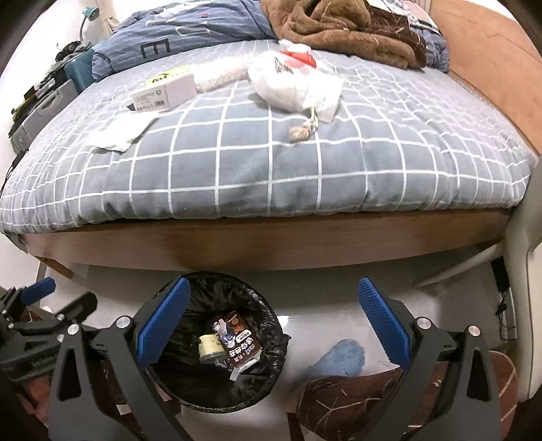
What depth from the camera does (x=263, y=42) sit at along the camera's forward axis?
62.1cm

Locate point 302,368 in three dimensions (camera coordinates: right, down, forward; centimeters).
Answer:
(7.4, 41.8, 48.2)

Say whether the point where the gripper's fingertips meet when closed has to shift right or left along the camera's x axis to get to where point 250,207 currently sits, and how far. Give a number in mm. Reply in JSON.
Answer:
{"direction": "left", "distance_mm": 25}

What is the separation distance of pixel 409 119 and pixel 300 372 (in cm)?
63.8

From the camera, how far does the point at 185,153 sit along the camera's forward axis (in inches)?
7.12

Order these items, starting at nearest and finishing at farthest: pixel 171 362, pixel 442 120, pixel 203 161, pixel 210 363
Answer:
pixel 203 161, pixel 442 120, pixel 171 362, pixel 210 363

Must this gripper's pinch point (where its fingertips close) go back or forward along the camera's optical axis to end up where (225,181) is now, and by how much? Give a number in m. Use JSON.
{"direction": "forward", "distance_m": 0.054}

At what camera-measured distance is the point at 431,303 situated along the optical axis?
1.811 ft

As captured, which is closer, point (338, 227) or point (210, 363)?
point (338, 227)

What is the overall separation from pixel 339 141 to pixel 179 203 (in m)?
0.169

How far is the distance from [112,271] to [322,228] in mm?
823

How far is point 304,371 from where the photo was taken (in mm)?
477

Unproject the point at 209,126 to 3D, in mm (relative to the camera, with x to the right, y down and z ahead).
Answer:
(-69, -96, 191)

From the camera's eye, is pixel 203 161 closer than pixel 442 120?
Yes

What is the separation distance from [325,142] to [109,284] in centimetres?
87.6

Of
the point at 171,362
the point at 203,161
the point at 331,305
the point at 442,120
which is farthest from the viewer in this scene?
the point at 331,305

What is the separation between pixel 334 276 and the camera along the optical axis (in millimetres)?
627

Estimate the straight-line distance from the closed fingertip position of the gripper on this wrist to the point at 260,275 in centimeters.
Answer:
52.5

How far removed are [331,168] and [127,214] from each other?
227 millimetres

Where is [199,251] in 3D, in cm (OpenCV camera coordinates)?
(-12.2, 4.8, 31.2)

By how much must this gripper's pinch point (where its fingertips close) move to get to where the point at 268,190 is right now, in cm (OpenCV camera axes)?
(-0.8, -6.4, 6.2)

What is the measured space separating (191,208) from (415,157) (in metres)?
0.245

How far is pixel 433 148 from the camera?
19.3 centimetres

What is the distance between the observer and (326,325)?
54.7 centimetres

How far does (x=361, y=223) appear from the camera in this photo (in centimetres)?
26.1

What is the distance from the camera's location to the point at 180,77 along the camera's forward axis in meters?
0.214
